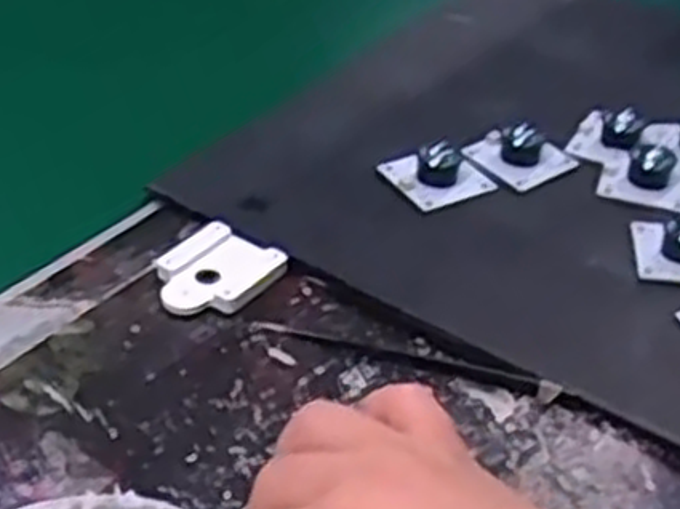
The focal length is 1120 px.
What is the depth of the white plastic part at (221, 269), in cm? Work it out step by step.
Opposite edges: (154, 266), (287, 266)
Physical size: about 5.9 cm
Size in the image = 287 - 154 = 133 px
Distance from the camera = focal length * physical size / size in the image = 1120 * 5.9 / 133 = 49.7 cm
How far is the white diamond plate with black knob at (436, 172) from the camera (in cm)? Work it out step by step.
Opposite edges: (376, 168), (497, 188)
Physical size: about 6.0 cm
Size in the image = sqrt((497 - 376)^2 + (188 - 168)^2) = 123 px
Distance from the camera = focal length * physical size / size in the image = 1120 * 6.0 / 123 = 54.6 cm
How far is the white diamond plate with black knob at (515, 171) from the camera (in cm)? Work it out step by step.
Opposite edges: (461, 151), (579, 164)
Physical size: about 5.9 cm
Size in the image = sqrt((579 - 461)^2 + (164 - 151)^2) = 119 px
Distance from the camera = focal length * physical size / size in the image = 1120 * 5.9 / 119 = 55.5 cm
